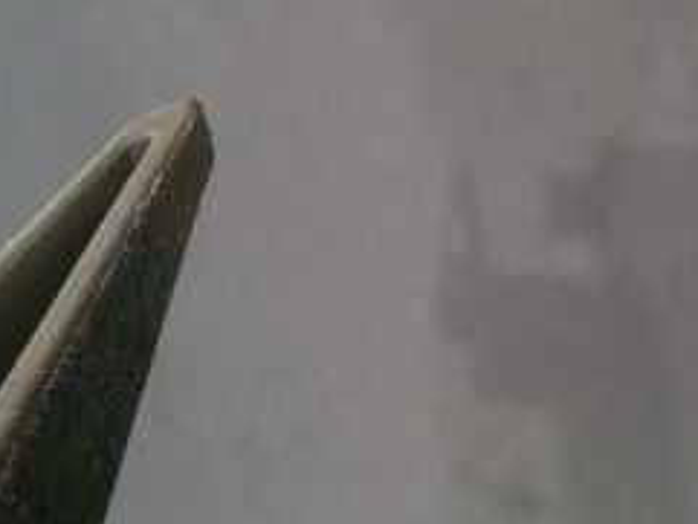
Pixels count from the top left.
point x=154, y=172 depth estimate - 112mm
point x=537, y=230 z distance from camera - 331mm
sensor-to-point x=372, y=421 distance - 360mm
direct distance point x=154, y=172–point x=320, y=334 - 252mm
